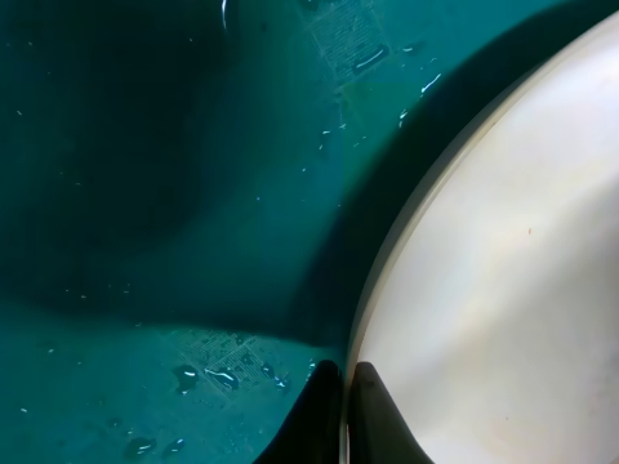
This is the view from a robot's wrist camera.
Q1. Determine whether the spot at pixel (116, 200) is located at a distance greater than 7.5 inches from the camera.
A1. no

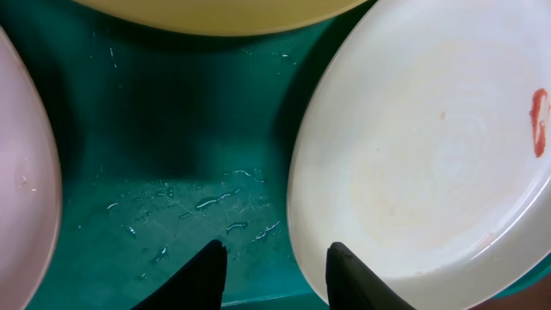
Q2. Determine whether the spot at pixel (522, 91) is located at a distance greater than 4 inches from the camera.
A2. yes

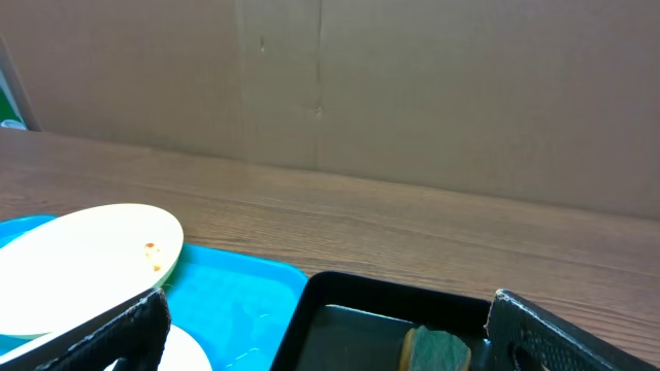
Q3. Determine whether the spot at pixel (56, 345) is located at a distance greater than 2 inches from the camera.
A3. yes

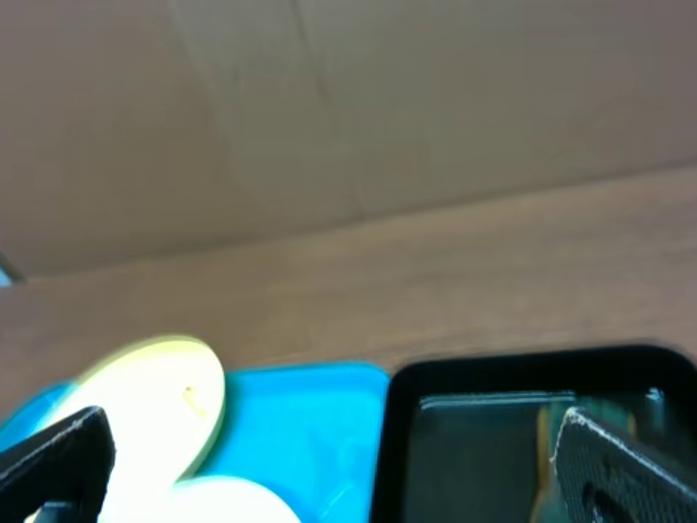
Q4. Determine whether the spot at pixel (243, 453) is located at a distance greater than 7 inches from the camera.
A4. yes

